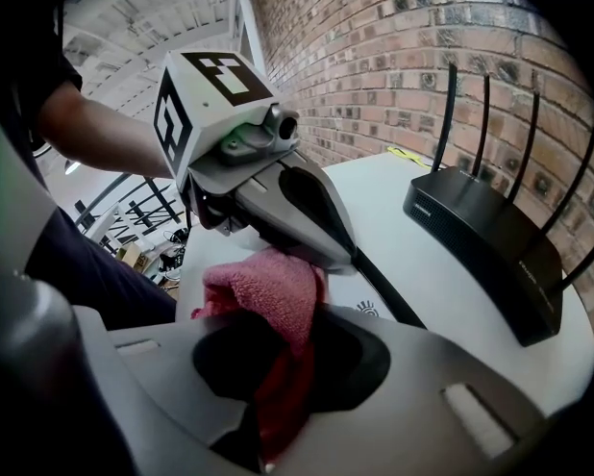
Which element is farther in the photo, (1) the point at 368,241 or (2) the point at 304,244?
(1) the point at 368,241

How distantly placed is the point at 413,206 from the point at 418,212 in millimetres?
11

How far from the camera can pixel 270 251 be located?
0.389ft

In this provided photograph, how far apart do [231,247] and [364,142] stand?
2.073 ft

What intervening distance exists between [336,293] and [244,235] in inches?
5.72

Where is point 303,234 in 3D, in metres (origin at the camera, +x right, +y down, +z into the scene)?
(0.004, -0.003, 0.095)

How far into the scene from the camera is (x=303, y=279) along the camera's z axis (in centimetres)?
10.2

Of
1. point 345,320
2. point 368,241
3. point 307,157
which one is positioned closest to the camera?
point 345,320

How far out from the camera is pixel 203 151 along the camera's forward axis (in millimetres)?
67

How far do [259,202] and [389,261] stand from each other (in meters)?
0.138

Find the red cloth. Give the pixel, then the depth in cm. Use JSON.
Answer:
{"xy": [270, 290], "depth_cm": 8.1}

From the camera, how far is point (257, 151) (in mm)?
86

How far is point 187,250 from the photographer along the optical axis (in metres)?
0.200

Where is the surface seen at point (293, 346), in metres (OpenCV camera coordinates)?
(-0.002, 0.066, 0.077)

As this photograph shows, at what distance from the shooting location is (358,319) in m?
0.073

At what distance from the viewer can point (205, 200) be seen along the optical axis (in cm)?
8.9

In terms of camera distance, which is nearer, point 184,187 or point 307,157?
point 184,187

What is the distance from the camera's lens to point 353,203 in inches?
8.18
